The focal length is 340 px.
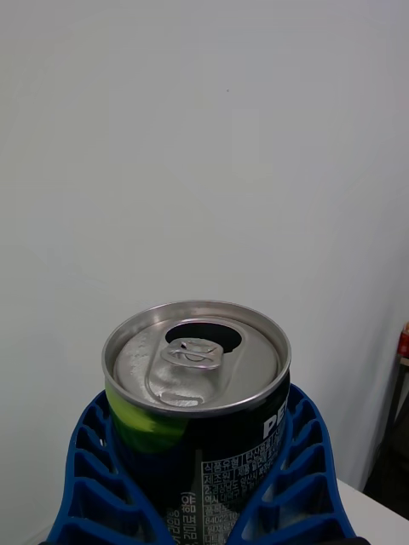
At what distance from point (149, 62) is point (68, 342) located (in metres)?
0.24

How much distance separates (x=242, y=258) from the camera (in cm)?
40.5

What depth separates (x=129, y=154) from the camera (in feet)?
0.93

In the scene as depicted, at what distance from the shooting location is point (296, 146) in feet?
1.44

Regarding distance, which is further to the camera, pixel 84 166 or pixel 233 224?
pixel 233 224

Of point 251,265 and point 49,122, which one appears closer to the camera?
point 49,122

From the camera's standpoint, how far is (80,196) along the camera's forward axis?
0.26m

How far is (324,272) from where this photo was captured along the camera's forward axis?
0.55m

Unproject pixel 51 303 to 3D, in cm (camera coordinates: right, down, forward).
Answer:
(-12.1, 2.3, 26.6)

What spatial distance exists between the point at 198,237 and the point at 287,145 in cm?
18.3

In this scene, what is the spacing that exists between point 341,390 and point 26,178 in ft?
2.31

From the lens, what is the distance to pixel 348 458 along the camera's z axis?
83.2cm

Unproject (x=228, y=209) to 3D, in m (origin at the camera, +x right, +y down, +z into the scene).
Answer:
(0.028, -0.072, 0.373)

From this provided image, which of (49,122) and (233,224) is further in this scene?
(233,224)

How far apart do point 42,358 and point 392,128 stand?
710 millimetres

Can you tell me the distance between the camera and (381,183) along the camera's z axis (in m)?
0.65

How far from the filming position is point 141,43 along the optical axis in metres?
0.27

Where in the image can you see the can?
[200, 409]
